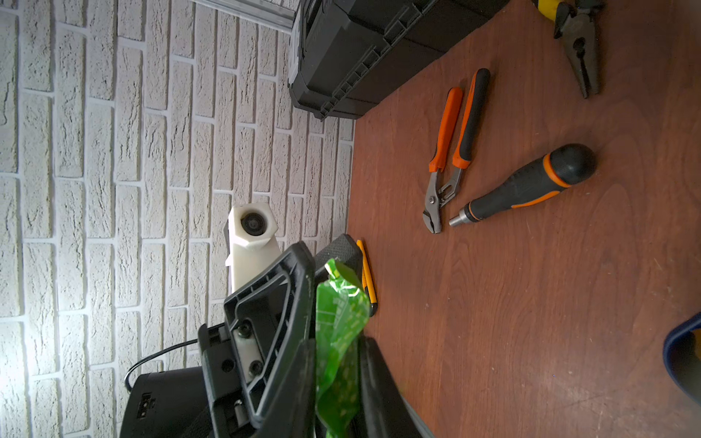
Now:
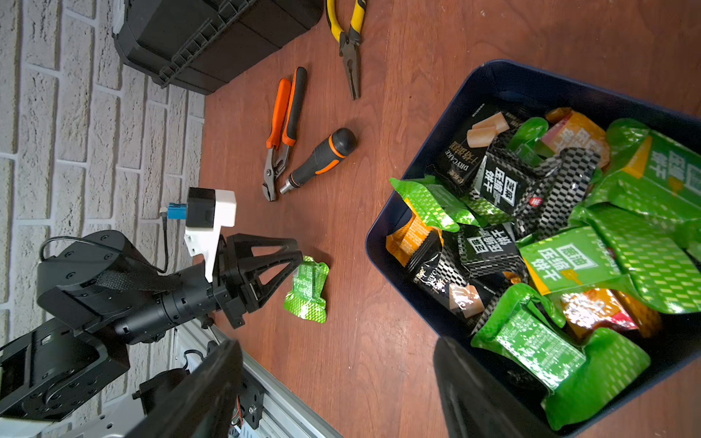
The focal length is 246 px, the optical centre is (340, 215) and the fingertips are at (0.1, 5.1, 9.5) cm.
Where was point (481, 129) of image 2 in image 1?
out of view
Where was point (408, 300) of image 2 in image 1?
out of view
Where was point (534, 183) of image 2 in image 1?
out of view
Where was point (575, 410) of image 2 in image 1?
out of view
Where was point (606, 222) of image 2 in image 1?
out of view
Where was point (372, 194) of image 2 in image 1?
[638, 247]
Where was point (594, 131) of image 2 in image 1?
out of view
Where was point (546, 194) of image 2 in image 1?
out of view
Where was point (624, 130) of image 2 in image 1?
out of view
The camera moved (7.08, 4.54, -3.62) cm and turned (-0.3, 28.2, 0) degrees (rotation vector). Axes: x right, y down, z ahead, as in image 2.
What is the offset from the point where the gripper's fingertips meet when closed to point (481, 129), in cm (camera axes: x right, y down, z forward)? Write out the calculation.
In image 1: out of view, so can't triangulate
Depth ≈ 21.4 cm
Right of the camera ≈ 12.3 cm
Down from the camera ≈ -7.0 cm
From the fingertips = (right, down, depth) - fingertips = (12.3, -7.0, 21.4) - (0.1, 5.1, 9.5) = (12.2, -12.1, 11.9) cm
Is that point where the fingertips would close? no
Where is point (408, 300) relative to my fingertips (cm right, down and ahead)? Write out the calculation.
In image 1: out of view, so can't triangulate
Depth ≈ 21.2 cm
Right of the camera ≈ 5.9 cm
Down from the camera ≈ 6.8 cm
From the fingertips = (right, down, depth) - fingertips = (5.9, 6.8, 21.2) - (0.1, 5.1, 9.5) = (5.8, 1.7, 11.7) cm
Is that point where the fingertips would close? no
